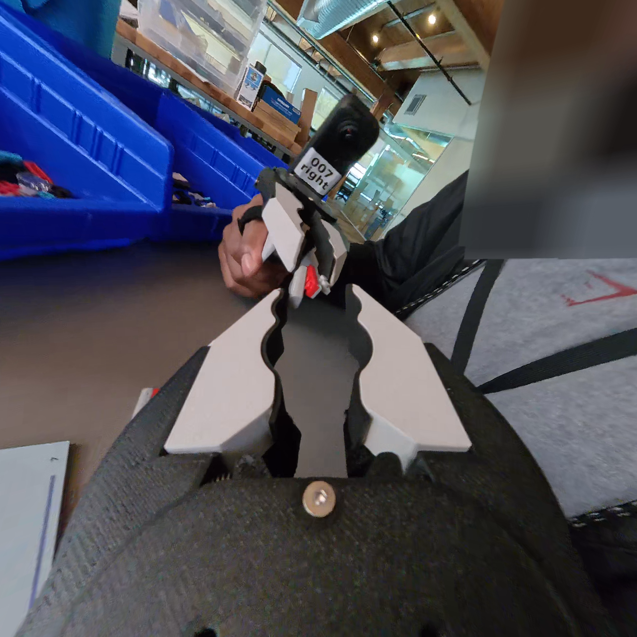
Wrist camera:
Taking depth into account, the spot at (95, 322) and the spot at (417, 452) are 21.5 cm apart.
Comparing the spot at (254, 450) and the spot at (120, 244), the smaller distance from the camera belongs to the spot at (254, 450).
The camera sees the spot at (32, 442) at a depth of 12.2 cm.
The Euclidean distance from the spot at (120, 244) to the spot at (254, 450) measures 26.1 cm.
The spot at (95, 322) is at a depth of 18.3 cm.
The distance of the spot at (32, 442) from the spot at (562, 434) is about 30.7 cm.
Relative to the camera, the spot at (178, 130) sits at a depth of 44.6 cm.
